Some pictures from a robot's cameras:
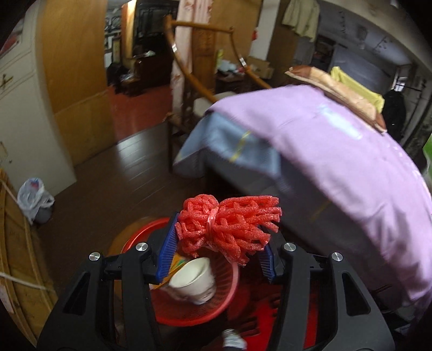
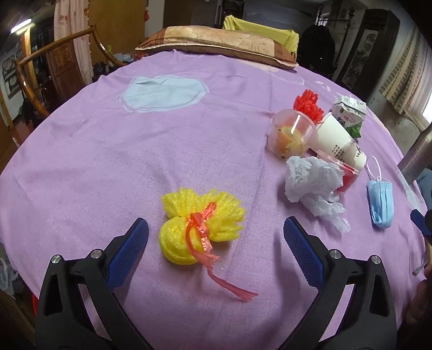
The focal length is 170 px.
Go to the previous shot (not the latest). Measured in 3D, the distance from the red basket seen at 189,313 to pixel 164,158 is one hundred sixteen centimetres.
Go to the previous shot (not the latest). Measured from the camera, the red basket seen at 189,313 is twenty-three centimetres away.
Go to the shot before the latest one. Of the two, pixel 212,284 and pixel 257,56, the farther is pixel 257,56.
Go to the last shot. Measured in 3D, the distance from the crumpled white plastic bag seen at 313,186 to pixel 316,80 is sixty-two centimetres.
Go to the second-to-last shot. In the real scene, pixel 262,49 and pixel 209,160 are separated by two hundred sixty-six centimetres, point to point.
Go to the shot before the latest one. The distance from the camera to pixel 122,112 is one hundred ninety centimetres.
